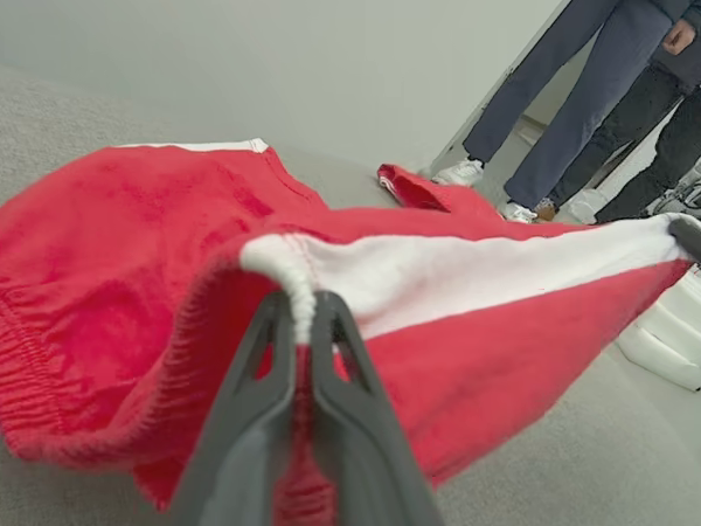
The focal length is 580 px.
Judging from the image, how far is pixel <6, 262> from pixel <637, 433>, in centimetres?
About 52 centimetres
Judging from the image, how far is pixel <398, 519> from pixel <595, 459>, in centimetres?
About 42 centimetres
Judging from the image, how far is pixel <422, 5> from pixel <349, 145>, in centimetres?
About 27 centimetres
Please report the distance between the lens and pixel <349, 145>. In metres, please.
About 1.09 metres
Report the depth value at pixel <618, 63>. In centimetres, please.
About 188 centimetres
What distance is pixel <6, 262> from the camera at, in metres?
About 0.19 metres
